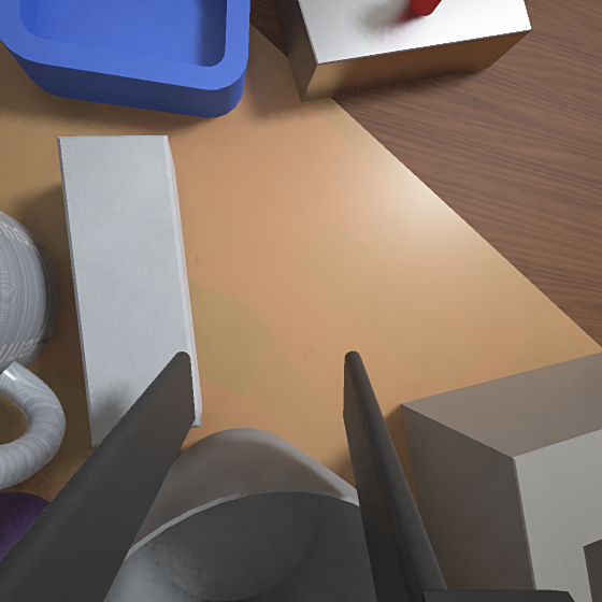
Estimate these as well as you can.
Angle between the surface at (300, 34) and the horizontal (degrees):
90°
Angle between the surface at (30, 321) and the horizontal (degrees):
89°
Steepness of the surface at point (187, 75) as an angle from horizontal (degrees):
0°
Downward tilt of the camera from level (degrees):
77°
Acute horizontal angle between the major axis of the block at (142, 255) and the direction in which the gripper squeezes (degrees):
83°
